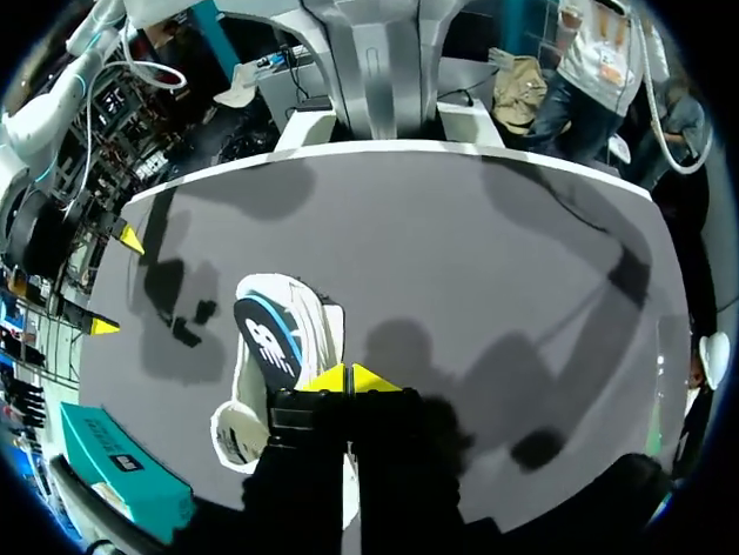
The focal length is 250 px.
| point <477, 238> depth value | 0.311 meters |
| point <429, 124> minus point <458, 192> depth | 0.335 meters |
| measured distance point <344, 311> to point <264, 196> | 0.254 meters |
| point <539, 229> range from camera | 0.304 meters |
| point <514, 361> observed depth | 0.246 meters |
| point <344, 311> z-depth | 0.297 meters |
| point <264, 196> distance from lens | 0.390 meters |
